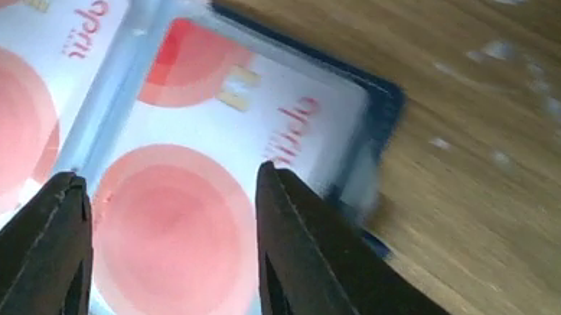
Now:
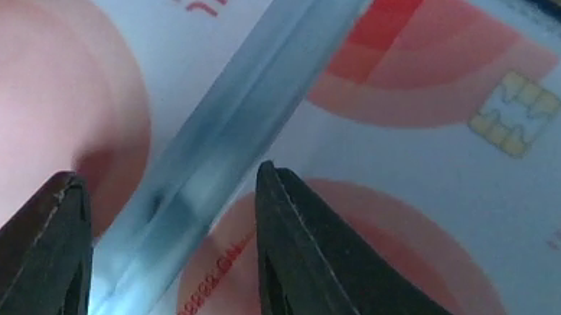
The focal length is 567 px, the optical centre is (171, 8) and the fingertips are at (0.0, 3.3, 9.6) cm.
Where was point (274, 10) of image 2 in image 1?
[112, 51]
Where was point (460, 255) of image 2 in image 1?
[224, 172]
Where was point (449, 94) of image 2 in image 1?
[206, 83]
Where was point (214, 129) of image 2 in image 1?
[90, 121]
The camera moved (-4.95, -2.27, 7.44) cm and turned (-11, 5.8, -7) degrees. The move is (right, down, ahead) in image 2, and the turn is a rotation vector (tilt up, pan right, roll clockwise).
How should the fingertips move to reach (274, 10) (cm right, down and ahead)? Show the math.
In image 1: (112, 51)
Lens distortion: small
With the camera's turn undone = (112, 51) rotated by (11, -5.8, 7) degrees = (54, -70)
Shift in x = 54 − 274 = -220 px
Pixels from centre = 54 − 171 = -117 px
Depth = (focal length × move right − pixels from centre × move ahead) ÷ shift = (567 × (-4.95) − (-117) × 7.44) ÷ (-220) = (-2806.65 − (-870.48)) ÷ (-220) = -1936.17 ÷ (-220) = 8.8 cm
Right of the camera = (x − centre x) × depth ÷ focal length = (274 − 171) × 8.8 ÷ 567 = 1.6 cm
Down from the camera = (y − centre y) × depth ÷ focal length = (10 − 8) × 8.8 ÷ 567 = 0.0 cm
Offset = (right, down, depth) − fingertips = (1.6, 0.0, 8.8) − (0.0, 3.3, 9.6) = (1.6, -3.3, -0.8) cm
Is that point where the fingertips would close? no
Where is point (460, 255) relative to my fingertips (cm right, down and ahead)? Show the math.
In image 1: (224, 172)
Lens distortion: small
With the camera's turn undone = (224, 172) rotated by (11, -5.8, 7) degrees = (152, 60)
Shift in x = 152 − 460 = -308 px
Pixels from centre = 152 − 171 = -19 px
Depth = (focal length × move right − pixels from centre × move ahead) ÷ shift = (567 × (-4.95) − (-19) × 7.44) ÷ (-308) = (-2806.65 − (-141.36)) ÷ (-308) = -2665.29 ÷ (-308) = 8.7 cm
Right of the camera = (x − centre x) × depth ÷ focal length = (460 − 171) × 8.7 ÷ 567 = 4.4 cm
Down from the camera = (y − centre y) × depth ÷ focal length = (255 − 8) × 8.7 ÷ 567 = 3.8 cm
Offset = (right, down, depth) − fingertips = (4.4, 3.8, 8.7) − (0.0, 3.3, 9.6) = (4.4, 0.5, -0.9) cm
Is that point where the fingertips would close? maybe
